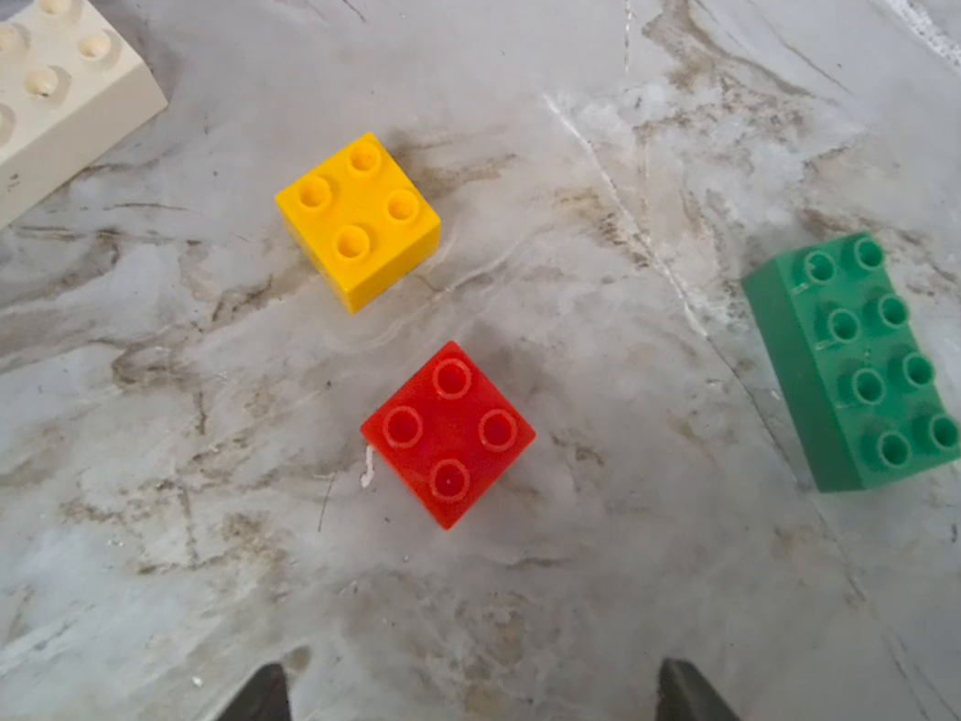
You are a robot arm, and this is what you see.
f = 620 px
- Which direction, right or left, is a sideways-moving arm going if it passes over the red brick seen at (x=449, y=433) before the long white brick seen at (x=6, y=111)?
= left
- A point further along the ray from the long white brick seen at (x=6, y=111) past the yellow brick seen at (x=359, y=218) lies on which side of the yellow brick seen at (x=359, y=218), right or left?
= right
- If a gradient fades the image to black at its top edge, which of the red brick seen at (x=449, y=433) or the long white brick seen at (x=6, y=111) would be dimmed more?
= the long white brick
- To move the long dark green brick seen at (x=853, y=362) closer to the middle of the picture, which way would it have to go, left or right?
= left
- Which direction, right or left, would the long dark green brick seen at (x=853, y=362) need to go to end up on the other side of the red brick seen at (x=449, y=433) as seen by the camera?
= left
